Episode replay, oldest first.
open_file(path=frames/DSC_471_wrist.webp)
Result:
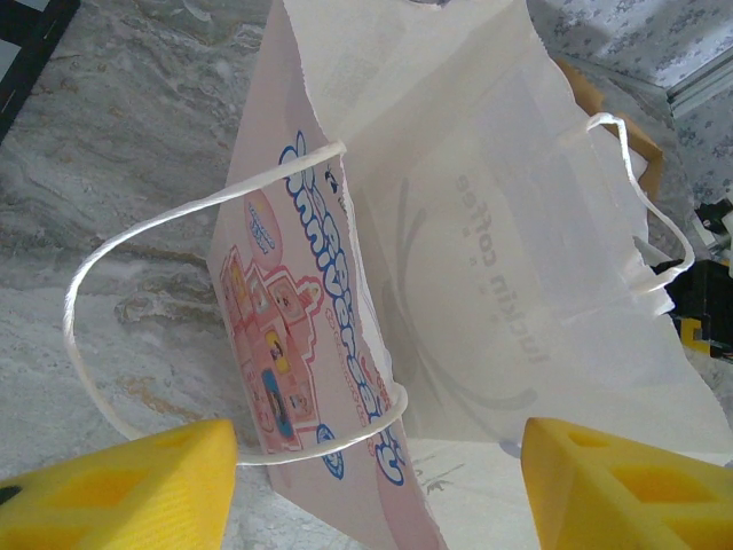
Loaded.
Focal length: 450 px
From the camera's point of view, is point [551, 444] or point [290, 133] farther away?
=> point [290, 133]
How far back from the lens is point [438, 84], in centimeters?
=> 23.1
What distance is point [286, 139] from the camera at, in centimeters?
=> 16.9
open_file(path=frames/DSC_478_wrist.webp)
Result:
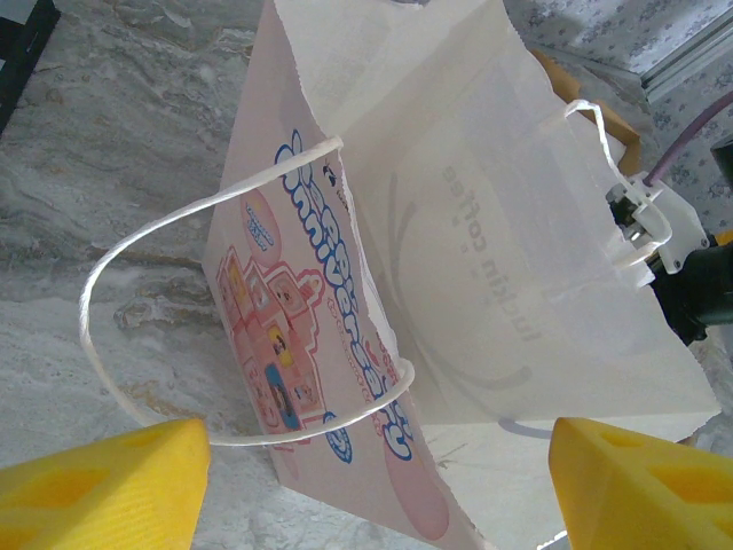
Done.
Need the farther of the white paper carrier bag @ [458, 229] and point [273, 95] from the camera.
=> white paper carrier bag @ [458, 229]
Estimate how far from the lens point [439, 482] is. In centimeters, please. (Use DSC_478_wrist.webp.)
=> 14.6
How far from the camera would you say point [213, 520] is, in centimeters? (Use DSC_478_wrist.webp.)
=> 35.3
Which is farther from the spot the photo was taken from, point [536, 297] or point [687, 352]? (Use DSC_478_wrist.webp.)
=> point [536, 297]
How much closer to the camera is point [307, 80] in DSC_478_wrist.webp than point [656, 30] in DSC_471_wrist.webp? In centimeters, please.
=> 48.7
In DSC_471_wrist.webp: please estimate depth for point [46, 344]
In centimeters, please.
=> 34.0
